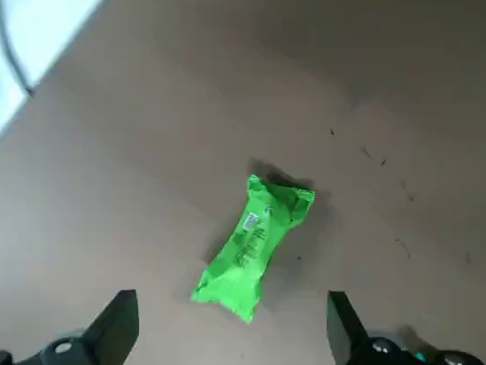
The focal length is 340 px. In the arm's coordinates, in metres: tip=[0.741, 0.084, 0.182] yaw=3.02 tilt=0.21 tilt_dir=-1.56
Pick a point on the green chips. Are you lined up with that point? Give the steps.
Green chips: at (252, 245)
Going straight down, the gripper lands at: (248, 257)
Offset right in the image ≈ 0.004 m
Offset up in the image ≈ 0.010 m
Image right, in the arm's axes = (cos(yaw), sin(yaw)) = (cos(3.02), sin(3.02)) = (-0.993, 0.121)
Image up, in the arm's axes = (-sin(yaw), cos(yaw)) = (-0.121, -0.993)
Move = offset right * image right + offset up * image up = 0.004 * (-0.993, 0.121) + 0.010 * (-0.121, -0.993) = (-0.005, -0.009) m
Target = tip + move = (0.741, 0.084) + (-0.005, -0.009) = (0.736, 0.075) m
Length of the move = sqrt((-0.005)^2 + (-0.009)^2) = 0.010 m
Lined up (within 0.02 m)? 0.010 < 0.02, so yes
